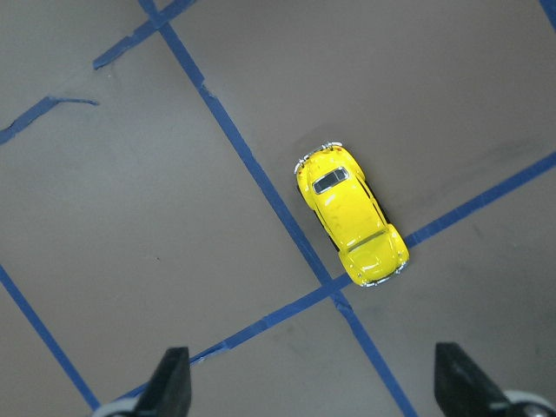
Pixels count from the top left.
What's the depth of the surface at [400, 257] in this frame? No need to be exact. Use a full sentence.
In this image, the depth of the surface at [400, 257] is roughly 29 cm.

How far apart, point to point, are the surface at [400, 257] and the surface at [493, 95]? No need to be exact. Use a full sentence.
Between the surface at [400, 257] and the surface at [493, 95], the distance is 14 cm.

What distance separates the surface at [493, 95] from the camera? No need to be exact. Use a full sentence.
The depth at the surface at [493, 95] is 29 cm.

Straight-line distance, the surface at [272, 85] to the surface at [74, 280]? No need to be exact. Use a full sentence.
From the surface at [272, 85] to the surface at [74, 280] it is 23 cm.

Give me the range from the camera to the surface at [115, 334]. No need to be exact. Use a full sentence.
Looking through the camera, the surface at [115, 334] is about 35 cm away.

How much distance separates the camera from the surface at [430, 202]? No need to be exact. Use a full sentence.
From the viewpoint of this photo, the surface at [430, 202] is 31 cm away.

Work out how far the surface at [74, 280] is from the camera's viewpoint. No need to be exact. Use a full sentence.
In camera coordinates, the surface at [74, 280] has a depth of 35 cm.

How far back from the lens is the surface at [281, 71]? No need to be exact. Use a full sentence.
The surface at [281, 71] lies at roughly 30 cm from the camera.

